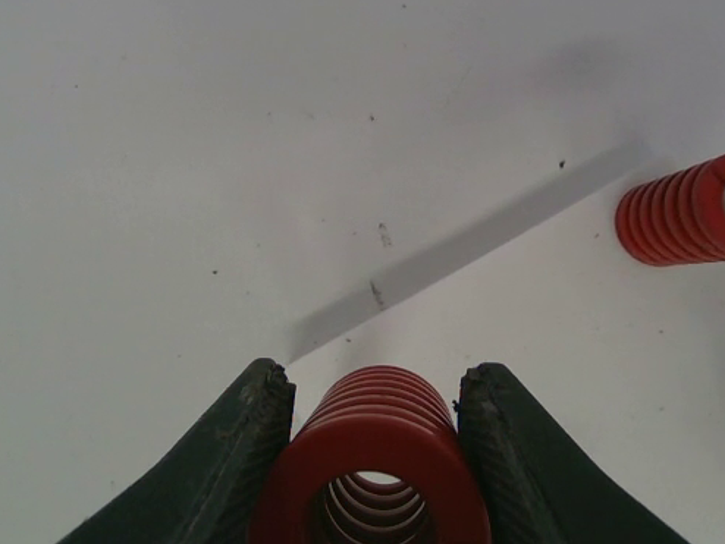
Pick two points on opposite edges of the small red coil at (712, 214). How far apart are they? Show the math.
Real size ≈ 2.9 cm
Edge pixels: (709, 161), (715, 260)
Size in the image = √((715 - 709)² + (260 - 161)²) = 99 px
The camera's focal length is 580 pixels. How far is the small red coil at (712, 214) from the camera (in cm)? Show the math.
Distance = focal length × real size / size in the image = 580 × 2.9 / 99 = 17.0 cm
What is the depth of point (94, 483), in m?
0.200
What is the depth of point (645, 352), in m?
0.201
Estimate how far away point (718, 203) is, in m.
0.156
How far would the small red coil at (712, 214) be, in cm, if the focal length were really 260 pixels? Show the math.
Distance = focal length × real size / size in the image = 260 × 2.9 / 99 = 7.6 cm
